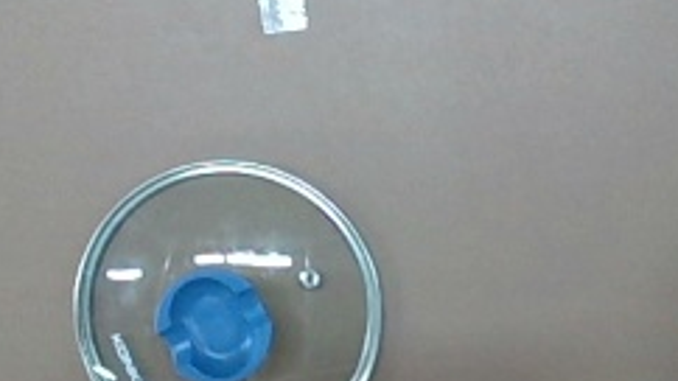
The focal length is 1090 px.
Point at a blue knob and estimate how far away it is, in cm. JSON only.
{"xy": [217, 326], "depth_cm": 55.8}
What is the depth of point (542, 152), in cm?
59.3
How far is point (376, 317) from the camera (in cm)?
60.0
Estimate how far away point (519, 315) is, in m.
0.600
